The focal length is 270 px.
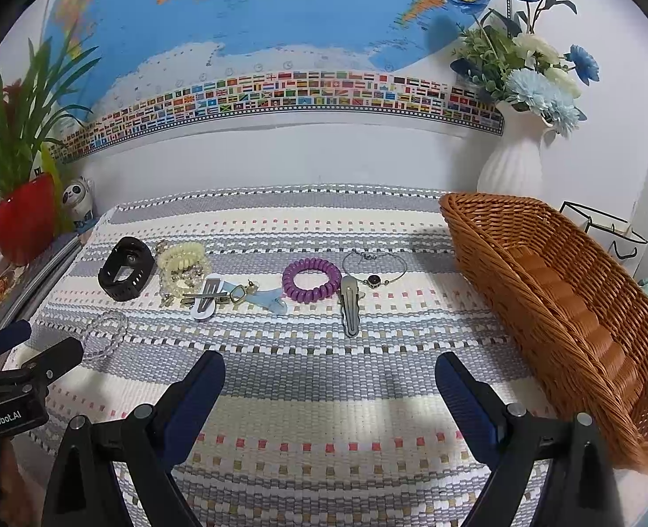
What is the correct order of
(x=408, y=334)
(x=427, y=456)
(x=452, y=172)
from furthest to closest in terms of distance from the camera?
(x=452, y=172), (x=408, y=334), (x=427, y=456)

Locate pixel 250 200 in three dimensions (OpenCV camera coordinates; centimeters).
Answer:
(-10.1, -8.6, 35.7)

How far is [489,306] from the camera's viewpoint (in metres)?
0.203

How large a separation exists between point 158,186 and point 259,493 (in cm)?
45.5

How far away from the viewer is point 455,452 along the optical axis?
0.114 meters

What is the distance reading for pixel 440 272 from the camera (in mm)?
249

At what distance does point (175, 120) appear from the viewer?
12.95 inches

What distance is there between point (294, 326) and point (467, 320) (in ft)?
0.457

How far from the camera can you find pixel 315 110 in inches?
13.08

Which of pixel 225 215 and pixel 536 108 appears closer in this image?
pixel 536 108

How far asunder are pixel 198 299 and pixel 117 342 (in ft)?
0.292

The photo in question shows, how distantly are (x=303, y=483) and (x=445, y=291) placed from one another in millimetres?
192

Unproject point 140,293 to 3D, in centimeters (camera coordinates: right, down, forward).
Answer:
(-18.5, 2.8, 22.7)

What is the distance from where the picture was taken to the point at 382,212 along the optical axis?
1.119 ft

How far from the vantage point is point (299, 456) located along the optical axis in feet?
0.396

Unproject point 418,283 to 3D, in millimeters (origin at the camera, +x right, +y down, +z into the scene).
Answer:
(85, 17, 236)

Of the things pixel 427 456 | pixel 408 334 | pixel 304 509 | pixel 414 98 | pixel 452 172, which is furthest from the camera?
pixel 452 172

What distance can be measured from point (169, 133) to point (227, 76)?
0.129m

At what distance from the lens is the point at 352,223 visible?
32.2 centimetres

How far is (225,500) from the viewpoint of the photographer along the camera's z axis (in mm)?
95

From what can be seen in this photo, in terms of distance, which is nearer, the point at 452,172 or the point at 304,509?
the point at 304,509

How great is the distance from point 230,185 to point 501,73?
41.9 centimetres
